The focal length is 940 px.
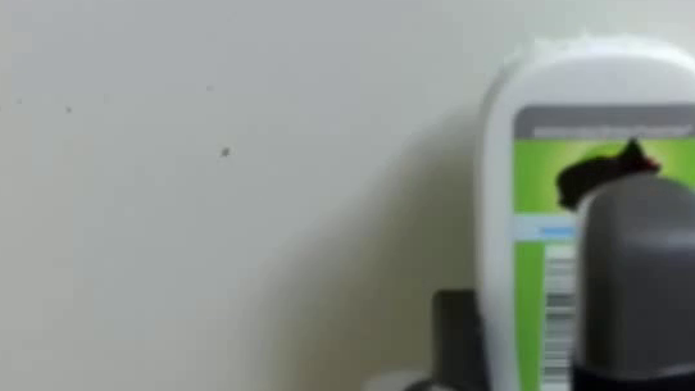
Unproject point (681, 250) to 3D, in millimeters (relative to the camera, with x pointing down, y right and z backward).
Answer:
(7, 44, -121)

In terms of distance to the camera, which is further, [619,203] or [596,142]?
[596,142]

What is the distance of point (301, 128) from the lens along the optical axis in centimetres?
19.9

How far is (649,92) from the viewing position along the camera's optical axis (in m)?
0.147

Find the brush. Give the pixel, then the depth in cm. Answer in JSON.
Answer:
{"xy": [543, 228], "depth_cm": 15.3}

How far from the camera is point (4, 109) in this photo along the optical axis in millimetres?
226

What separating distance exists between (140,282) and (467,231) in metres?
0.080

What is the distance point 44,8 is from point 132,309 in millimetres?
71

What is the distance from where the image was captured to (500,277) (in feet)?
0.513

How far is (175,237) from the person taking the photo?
0.708 feet

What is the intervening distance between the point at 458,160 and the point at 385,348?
1.76 inches

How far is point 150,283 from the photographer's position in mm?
221

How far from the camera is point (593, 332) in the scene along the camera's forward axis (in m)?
0.126

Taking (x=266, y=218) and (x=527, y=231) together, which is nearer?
(x=527, y=231)

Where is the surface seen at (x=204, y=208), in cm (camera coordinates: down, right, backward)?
(0.3, -3.1, -21.1)

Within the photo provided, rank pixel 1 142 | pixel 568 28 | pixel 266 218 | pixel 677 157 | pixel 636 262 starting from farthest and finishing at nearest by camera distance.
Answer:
pixel 1 142
pixel 266 218
pixel 568 28
pixel 677 157
pixel 636 262

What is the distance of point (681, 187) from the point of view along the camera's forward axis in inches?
5.01
